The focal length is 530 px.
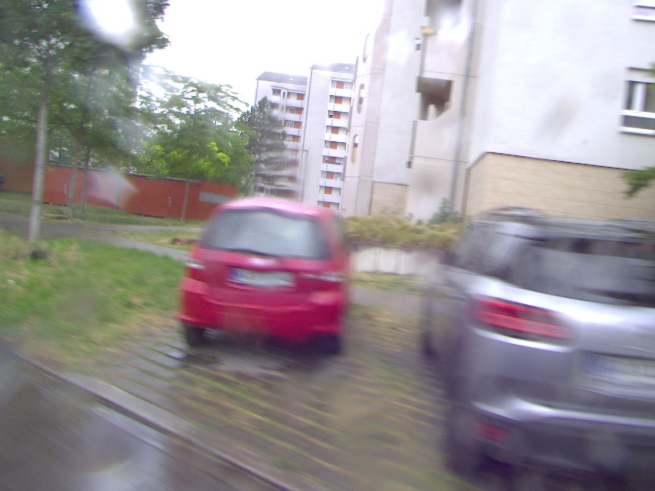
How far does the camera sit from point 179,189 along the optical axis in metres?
31.3

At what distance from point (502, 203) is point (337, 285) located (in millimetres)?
8587

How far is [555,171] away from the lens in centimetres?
1227

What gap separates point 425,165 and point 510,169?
14.3 ft

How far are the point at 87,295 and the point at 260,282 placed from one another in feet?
9.41

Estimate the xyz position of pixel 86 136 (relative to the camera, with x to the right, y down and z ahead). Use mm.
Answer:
(-9195, -4054, 21579)

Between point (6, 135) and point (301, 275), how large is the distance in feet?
78.5

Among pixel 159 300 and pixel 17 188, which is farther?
pixel 17 188

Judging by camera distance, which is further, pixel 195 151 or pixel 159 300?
pixel 195 151

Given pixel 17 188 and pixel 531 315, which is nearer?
pixel 531 315

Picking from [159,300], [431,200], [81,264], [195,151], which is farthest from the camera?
[195,151]

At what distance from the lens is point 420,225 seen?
584 inches

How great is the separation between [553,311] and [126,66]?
26.0ft

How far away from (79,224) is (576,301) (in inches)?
745

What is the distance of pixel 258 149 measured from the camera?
74.2 m

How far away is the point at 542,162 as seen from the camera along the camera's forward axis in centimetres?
1232

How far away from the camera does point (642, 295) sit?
2.64 metres

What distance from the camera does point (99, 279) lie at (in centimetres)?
782

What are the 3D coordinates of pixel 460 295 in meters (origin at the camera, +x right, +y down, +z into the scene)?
(0.91, 0.33, 3.50)

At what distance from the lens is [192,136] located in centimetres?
2521

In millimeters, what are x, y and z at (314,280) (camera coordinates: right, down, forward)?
(-111, 315, 5047)

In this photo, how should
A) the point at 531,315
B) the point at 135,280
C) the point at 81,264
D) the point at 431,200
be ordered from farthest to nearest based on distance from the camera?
the point at 431,200 → the point at 81,264 → the point at 135,280 → the point at 531,315

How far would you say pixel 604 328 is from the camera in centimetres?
258
